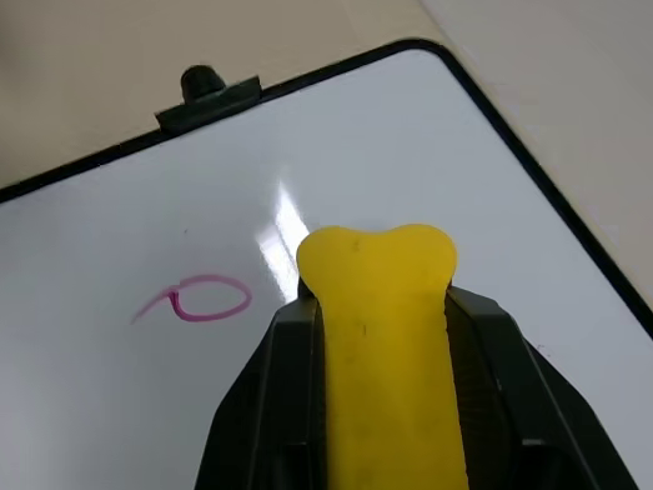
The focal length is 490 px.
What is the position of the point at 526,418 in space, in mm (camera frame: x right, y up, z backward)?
(26, -23, -63)

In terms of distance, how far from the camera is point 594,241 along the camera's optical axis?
0.128 meters

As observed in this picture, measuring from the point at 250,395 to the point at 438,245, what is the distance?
0.058m

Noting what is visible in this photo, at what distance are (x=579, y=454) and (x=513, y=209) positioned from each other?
0.080 m

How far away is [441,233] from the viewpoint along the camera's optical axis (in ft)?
0.369

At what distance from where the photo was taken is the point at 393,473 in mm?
80

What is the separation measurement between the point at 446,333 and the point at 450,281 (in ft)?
0.045

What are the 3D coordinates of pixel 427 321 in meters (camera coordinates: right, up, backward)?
(0.020, -0.015, -0.098)

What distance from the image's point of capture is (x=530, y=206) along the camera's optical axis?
0.130 metres

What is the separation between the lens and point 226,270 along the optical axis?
127 millimetres

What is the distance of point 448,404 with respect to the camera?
0.087 meters

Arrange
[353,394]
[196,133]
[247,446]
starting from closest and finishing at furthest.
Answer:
1. [247,446]
2. [353,394]
3. [196,133]

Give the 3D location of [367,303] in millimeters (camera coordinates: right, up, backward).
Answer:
(8, -12, -100)

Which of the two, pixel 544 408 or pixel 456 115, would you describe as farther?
pixel 456 115

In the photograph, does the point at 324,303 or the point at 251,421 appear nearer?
the point at 251,421

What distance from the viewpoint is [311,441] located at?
0.061 m

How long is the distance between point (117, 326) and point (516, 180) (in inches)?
4.37

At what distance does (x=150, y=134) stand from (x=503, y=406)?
0.121 metres

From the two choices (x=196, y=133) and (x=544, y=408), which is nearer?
(x=544, y=408)

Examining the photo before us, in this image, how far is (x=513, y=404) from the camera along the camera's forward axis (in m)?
0.064

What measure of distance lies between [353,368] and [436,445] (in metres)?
0.020

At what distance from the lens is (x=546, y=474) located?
2.42 inches

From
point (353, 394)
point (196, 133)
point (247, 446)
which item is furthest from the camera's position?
point (196, 133)
